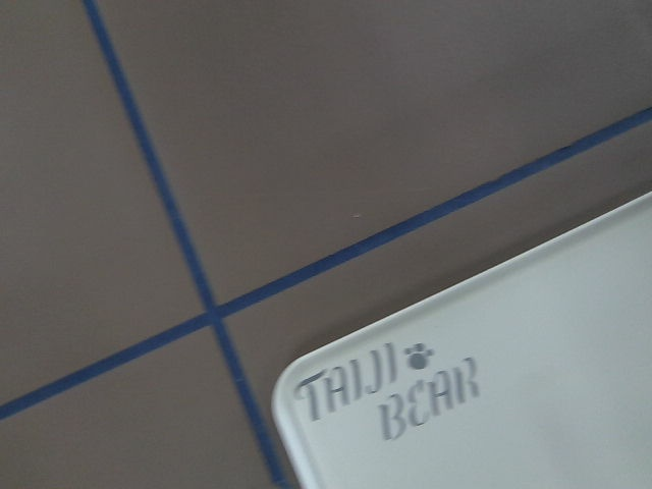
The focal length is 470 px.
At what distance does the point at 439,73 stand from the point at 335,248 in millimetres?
162

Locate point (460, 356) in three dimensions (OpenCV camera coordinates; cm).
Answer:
(10.1, 8.2, 35.7)

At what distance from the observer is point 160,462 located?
348mm

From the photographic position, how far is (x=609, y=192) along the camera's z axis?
1.215ft

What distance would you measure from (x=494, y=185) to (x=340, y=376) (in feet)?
0.619

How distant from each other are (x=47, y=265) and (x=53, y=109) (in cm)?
12.3

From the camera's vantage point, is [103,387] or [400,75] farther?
[400,75]

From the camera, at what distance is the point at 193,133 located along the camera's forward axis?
0.370 meters

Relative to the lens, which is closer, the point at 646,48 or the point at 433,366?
the point at 433,366

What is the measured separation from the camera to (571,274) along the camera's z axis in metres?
0.363

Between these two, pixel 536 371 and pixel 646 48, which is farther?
pixel 646 48

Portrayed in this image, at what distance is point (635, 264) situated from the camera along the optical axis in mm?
364

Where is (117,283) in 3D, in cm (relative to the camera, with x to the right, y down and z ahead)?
(-15.9, 2.8, 36.0)

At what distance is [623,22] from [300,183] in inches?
11.59

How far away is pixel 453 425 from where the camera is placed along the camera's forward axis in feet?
1.156

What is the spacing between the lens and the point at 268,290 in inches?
14.21

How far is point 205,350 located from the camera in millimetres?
356

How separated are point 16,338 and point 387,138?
0.321 m

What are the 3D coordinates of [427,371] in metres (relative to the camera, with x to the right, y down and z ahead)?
(0.076, 0.093, 0.355)

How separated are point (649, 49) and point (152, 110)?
401mm

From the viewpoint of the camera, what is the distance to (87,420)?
0.350 m
